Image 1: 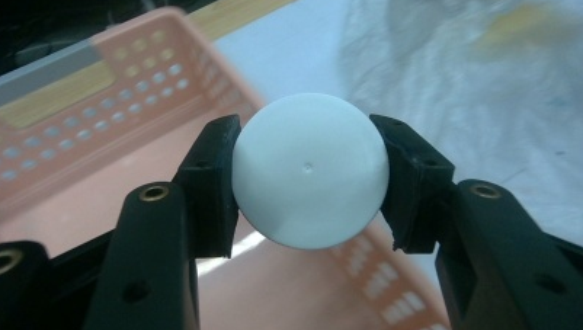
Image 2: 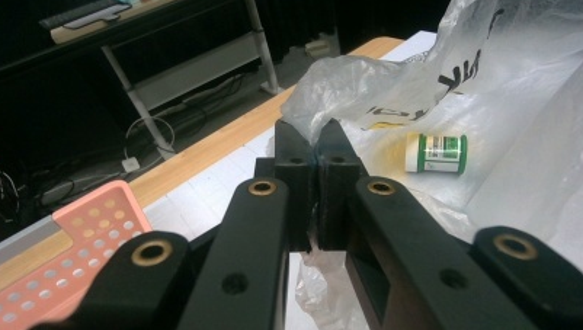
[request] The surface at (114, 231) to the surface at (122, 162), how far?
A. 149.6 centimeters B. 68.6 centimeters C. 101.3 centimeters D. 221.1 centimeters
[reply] A.
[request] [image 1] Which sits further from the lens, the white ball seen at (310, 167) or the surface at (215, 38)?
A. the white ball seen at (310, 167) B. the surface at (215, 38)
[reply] B.
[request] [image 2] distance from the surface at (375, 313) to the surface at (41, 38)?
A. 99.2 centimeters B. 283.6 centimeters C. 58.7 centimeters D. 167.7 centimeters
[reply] D.
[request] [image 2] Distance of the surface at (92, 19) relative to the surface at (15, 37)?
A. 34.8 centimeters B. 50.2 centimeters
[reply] B.
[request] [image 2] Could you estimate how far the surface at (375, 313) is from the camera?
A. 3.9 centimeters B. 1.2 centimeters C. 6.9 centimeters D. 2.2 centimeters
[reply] C.
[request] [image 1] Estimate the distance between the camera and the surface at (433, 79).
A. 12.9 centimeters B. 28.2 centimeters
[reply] B.
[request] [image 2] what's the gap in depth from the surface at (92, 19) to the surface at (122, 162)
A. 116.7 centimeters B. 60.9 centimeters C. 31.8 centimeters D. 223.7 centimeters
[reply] B.
